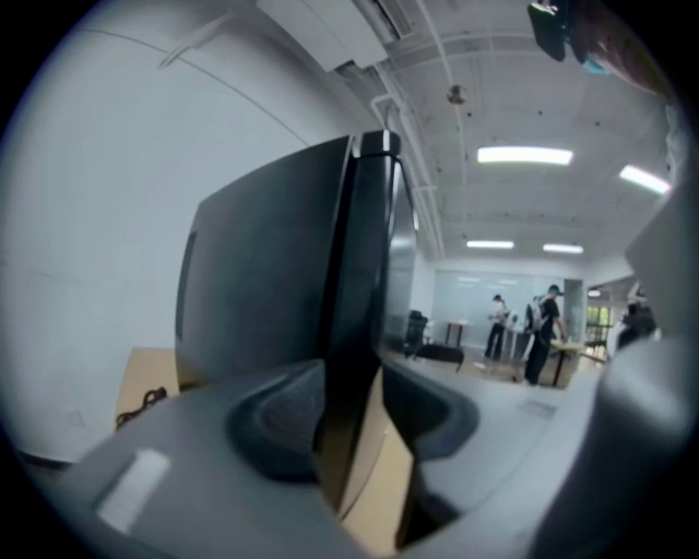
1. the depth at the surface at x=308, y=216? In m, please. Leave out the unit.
0.119
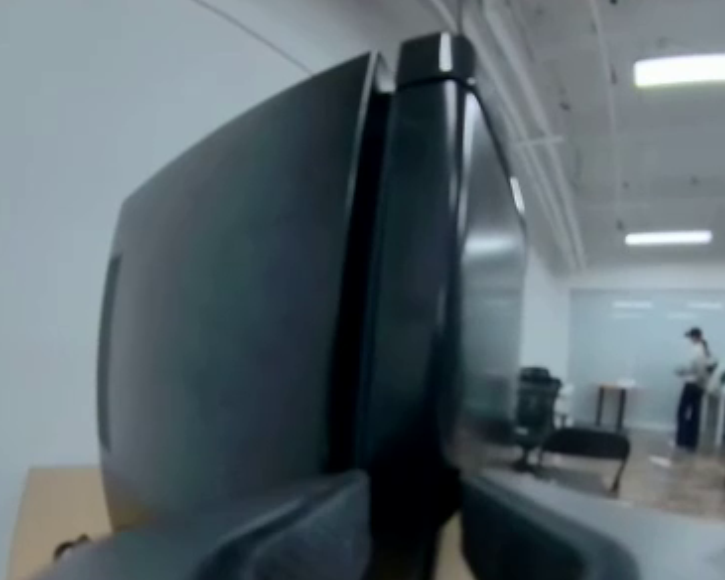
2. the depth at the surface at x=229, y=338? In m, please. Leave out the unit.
0.130
